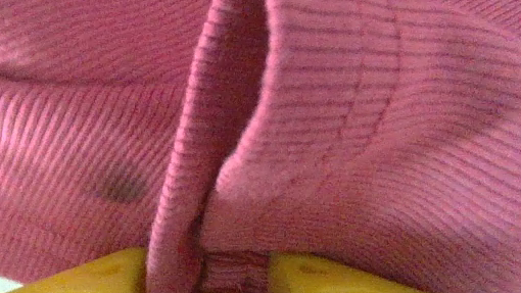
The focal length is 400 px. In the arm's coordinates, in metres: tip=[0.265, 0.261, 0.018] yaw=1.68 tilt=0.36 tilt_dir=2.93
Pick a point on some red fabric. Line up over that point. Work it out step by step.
Red fabric: at (347, 121)
Going straight down, the gripper lands at: (210, 269)
Gap right in the image ~ 0.015 m
Gap up in the image ~ 0.039 m
Image right, in the arm's axes = (cos(yaw), sin(yaw)) = (cos(1.68), sin(1.68)) = (-0.109, 0.994)
Image up, in the arm's axes = (-sin(yaw), cos(yaw)) = (-0.994, -0.109)
Move = gap right * image right + gap up * image up = 0.015 * (-0.109, 0.994) + 0.039 * (-0.994, -0.109) = (-0.040, 0.011) m
Target = tip + move = (0.265, 0.261) + (-0.040, 0.011) = (0.225, 0.272) m
Distance to move = sqrt((-0.040)**2 + 0.011**2) = 0.041 m
Lined up to begin with (within 0.02 m)? 0.041 >= 0.02, so no
